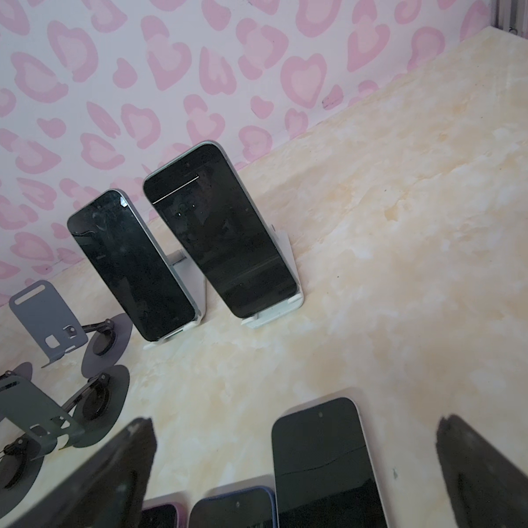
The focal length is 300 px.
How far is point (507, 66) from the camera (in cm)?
35.7
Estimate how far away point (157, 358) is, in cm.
34.2
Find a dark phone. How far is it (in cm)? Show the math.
Position in the image: (326, 486)
Endpoints: (275, 484), (370, 460)
Span in pixels = √((370 - 275)² + (484 - 460)²) = 98 px
Real span ≈ 6.8 cm
Distance from the camera = focal length · real span / span in pixels = 300 · 6.8 / 98 = 20.8 cm
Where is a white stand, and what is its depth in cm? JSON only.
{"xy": [288, 305], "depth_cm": 28.7}
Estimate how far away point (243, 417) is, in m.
0.255
